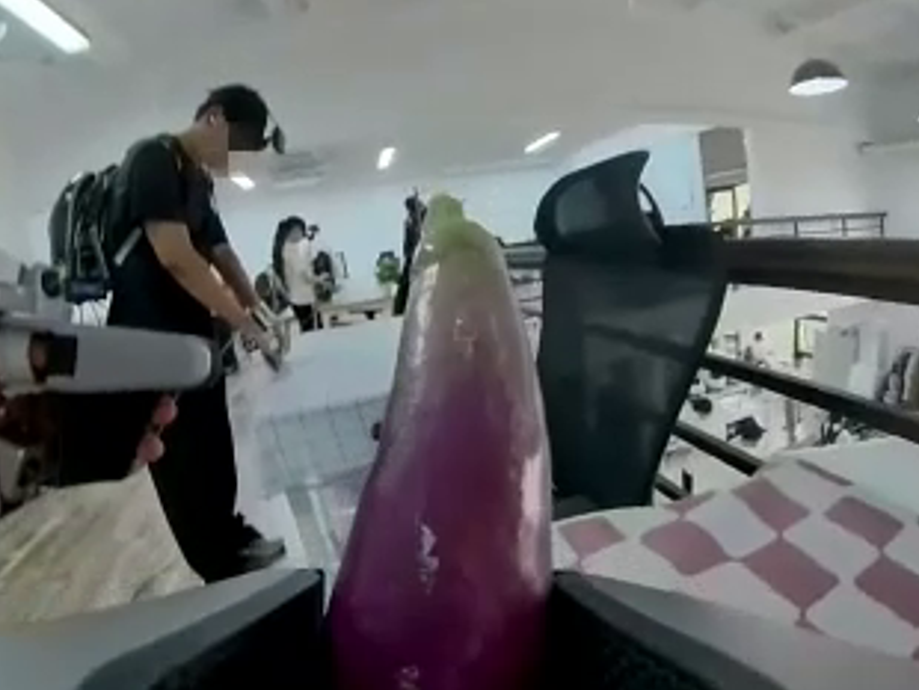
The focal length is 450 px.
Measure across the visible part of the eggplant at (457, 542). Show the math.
True size ≈ 4.5 cm
Endpoints: (354, 525), (550, 559)
Apparent size = √((550 - 354)² + (559 - 525)²) = 199 px
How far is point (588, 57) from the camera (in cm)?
379.7
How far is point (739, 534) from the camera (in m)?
0.409
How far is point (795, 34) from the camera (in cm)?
345.1
